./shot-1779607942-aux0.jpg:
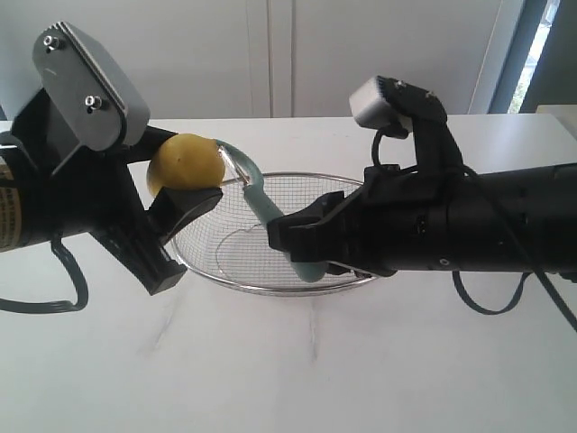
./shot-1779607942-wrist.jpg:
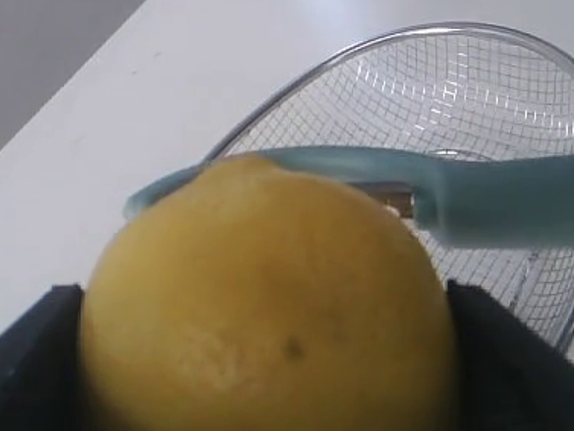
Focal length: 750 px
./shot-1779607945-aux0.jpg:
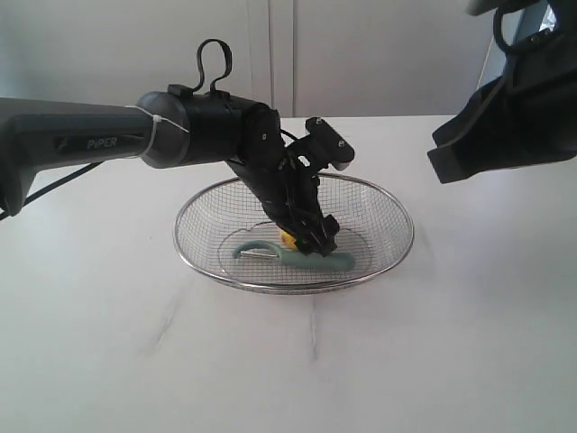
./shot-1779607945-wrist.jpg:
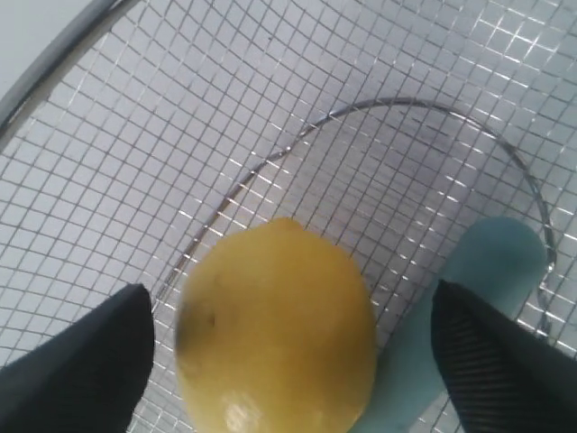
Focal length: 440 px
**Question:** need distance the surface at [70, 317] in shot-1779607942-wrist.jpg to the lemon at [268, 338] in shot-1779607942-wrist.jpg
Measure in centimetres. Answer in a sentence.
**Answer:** It comes to 3.1cm.

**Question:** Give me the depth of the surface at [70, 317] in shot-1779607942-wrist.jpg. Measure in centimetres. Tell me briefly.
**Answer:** Depth: 10.5cm.

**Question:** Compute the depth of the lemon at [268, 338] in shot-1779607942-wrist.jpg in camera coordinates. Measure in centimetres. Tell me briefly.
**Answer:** 9.1cm, roughly.

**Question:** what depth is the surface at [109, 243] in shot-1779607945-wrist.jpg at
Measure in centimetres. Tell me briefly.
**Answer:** Depth: 17.3cm.

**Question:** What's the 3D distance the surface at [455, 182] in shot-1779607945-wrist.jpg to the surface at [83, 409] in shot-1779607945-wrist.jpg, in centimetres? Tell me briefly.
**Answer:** Somewhere around 12.1cm.

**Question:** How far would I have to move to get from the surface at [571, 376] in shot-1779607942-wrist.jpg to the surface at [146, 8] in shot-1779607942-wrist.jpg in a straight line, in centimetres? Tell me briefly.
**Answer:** Best guess: 67.3cm.

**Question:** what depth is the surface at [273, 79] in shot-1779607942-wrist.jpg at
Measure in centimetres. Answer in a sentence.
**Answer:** It's about 54.9cm away.

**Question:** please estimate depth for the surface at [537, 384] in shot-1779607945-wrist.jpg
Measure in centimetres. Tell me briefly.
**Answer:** 7.4cm, roughly.

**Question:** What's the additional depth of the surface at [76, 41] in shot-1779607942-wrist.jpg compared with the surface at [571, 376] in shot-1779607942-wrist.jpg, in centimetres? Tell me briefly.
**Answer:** 104.9cm farther.

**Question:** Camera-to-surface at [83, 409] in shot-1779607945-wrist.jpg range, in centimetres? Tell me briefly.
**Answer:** Depth: 8.3cm.

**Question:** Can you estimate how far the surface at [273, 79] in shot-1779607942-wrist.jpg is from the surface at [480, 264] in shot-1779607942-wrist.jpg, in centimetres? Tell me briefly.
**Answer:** Approximately 23.7cm.

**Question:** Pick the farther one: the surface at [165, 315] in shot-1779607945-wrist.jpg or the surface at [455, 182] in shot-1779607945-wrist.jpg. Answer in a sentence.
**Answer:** It's the surface at [165, 315] in shot-1779607945-wrist.jpg.

